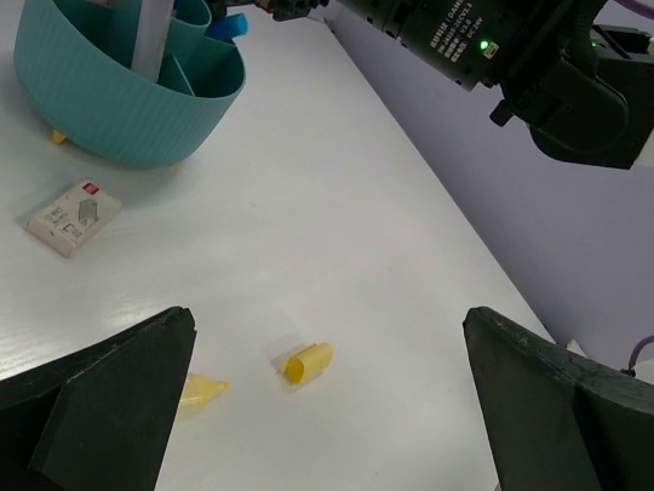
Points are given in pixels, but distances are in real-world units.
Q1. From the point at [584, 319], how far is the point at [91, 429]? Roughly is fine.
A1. Straight-line distance, the point at [584, 319] to the point at [91, 429]: 0.81 metres.

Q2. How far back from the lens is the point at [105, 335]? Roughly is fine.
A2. In this image, the depth of the point at [105, 335] is roughly 0.29 metres.

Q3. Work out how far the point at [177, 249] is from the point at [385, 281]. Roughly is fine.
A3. Going straight from the point at [177, 249] to the point at [385, 281] covers 0.24 metres.

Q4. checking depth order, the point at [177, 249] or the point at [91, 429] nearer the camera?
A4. Between the point at [91, 429] and the point at [177, 249], the nearer to the camera turns out to be the point at [91, 429].

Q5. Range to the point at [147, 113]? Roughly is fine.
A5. The point at [147, 113] sits 0.32 metres from the camera.

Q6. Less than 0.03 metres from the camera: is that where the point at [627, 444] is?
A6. No.

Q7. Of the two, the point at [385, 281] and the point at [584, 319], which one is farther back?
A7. From the camera's viewpoint, the farther of the point at [385, 281] and the point at [584, 319] is the point at [584, 319].

